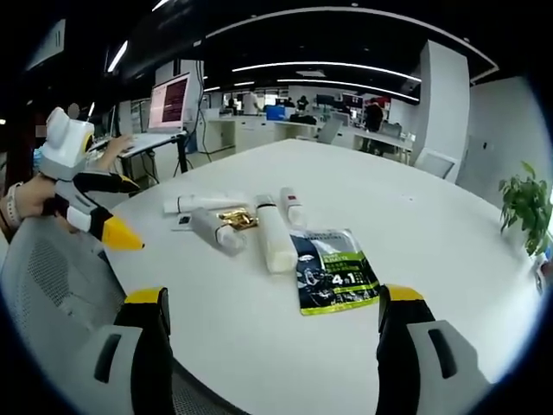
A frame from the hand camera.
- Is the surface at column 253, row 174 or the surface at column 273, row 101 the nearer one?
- the surface at column 253, row 174
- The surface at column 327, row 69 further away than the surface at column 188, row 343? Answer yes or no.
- yes
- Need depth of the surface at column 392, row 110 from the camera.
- 13.3 feet
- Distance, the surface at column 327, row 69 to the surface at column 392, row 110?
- 7.6 feet
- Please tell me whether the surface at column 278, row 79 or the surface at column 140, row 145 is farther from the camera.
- the surface at column 278, row 79
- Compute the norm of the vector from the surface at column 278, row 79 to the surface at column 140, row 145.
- 18.9 feet
